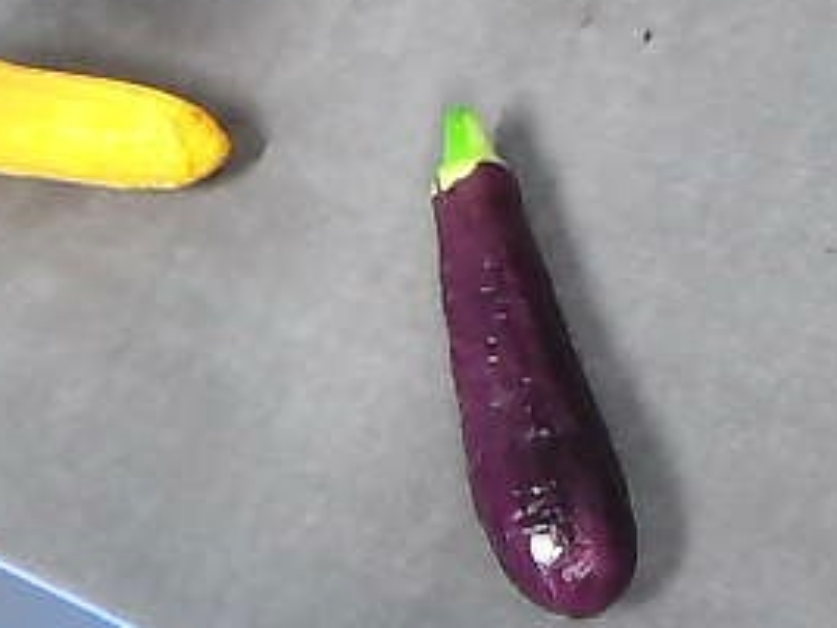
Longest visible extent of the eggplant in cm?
15.0 centimetres
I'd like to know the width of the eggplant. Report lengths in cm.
3.8 centimetres
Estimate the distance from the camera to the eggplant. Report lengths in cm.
40.8 centimetres
